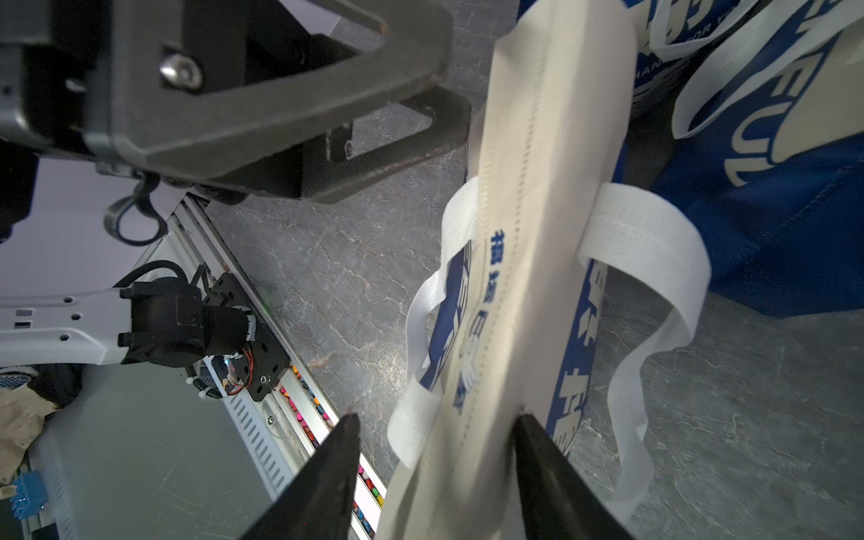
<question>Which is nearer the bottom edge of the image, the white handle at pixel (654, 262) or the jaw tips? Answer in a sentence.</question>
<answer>The jaw tips are nearer the bottom of the image than the white handle at pixel (654, 262).</answer>
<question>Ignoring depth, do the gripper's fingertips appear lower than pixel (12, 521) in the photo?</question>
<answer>No.</answer>
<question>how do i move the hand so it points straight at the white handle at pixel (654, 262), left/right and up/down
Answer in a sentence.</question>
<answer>The alignment correction needed for the white handle at pixel (654, 262) in the gripper's own frame is 6.5cm right and 4.7cm up.</answer>
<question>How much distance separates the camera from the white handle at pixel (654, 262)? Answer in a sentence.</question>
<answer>From the viewpoint of this photo, the white handle at pixel (654, 262) is 9.1cm away.</answer>
